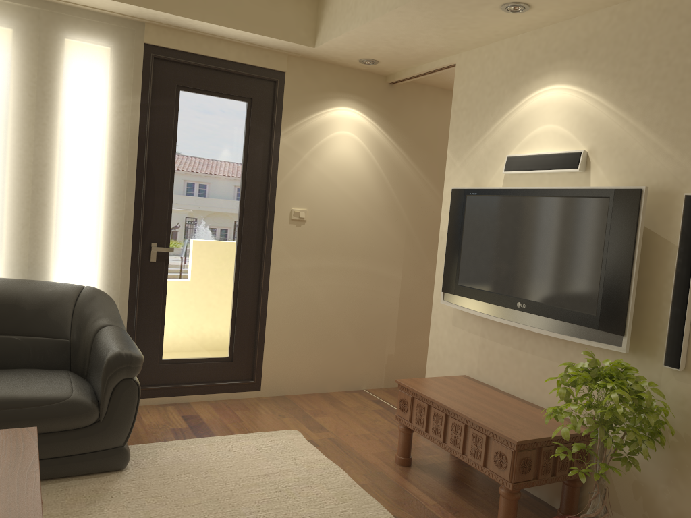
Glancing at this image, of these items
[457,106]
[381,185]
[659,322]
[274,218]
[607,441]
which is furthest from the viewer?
[381,185]

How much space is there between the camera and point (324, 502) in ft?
9.83

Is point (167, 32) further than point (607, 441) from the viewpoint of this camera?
Yes

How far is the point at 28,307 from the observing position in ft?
11.2

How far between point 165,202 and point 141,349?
1039mm

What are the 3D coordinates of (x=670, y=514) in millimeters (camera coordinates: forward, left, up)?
(2619, -1422, -1121)

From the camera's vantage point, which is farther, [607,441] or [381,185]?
[381,185]

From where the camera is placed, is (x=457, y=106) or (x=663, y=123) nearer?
(x=663, y=123)

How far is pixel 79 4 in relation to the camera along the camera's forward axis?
3.70 m

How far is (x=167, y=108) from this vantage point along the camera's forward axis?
409 centimetres

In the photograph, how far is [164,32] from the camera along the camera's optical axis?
399cm

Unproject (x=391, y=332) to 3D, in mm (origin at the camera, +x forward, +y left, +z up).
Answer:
(5126, -390, -633)

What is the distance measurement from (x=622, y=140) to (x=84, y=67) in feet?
10.5

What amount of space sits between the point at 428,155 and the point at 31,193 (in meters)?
3.05

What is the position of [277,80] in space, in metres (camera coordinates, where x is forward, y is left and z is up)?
(4.41, 0.51, 1.32)

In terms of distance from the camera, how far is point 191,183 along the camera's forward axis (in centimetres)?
425

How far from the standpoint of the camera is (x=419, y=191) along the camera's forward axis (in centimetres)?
512

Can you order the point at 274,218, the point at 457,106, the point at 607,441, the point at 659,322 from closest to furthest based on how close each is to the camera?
the point at 607,441 < the point at 659,322 < the point at 457,106 < the point at 274,218

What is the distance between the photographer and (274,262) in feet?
14.9

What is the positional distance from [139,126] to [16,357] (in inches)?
64.6

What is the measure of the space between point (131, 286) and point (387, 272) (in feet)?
6.74

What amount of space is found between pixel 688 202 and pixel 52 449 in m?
3.18

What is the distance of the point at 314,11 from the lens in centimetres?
418
